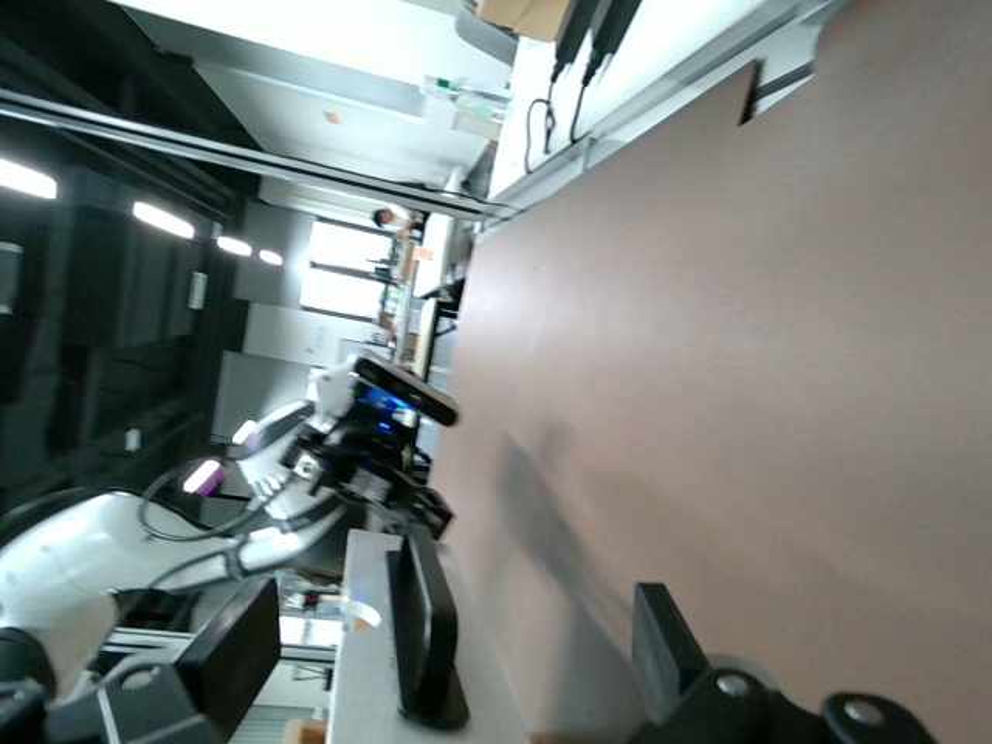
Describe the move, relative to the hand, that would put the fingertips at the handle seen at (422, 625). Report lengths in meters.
left: 0.019 meters, down: 0.047 meters, forward: 0.067 meters
